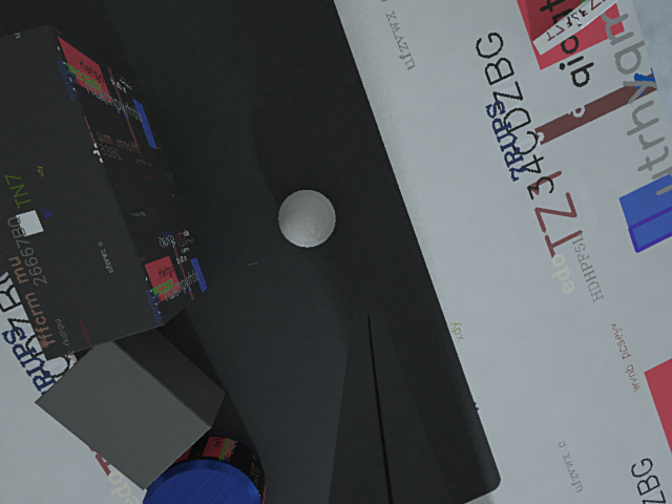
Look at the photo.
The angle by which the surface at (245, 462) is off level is 90°.
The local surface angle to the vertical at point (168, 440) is 90°.
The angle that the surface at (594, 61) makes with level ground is 0°.
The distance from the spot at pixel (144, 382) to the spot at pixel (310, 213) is 15.1 cm.
